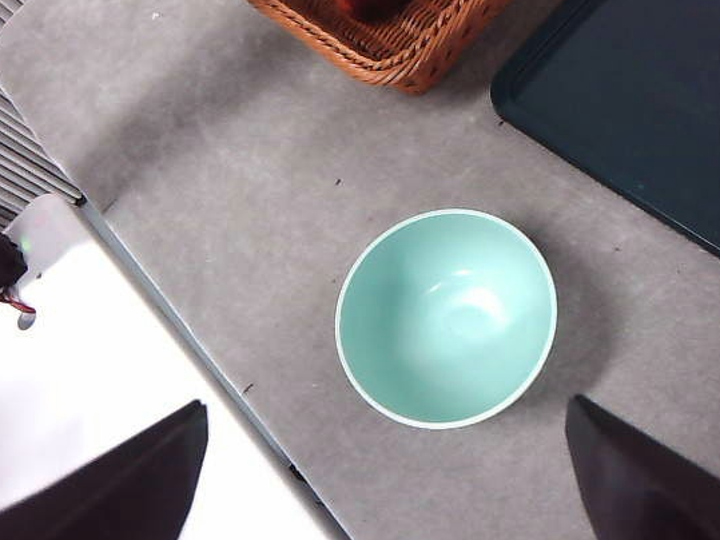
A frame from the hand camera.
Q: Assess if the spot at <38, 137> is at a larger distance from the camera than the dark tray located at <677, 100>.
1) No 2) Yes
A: 2
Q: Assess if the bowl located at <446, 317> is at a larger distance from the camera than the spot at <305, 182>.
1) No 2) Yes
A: 1
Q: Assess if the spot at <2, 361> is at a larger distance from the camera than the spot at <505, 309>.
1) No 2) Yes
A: 2
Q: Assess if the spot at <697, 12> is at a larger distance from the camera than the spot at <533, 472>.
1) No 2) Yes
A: 2
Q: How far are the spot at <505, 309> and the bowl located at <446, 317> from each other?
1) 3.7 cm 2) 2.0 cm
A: 1
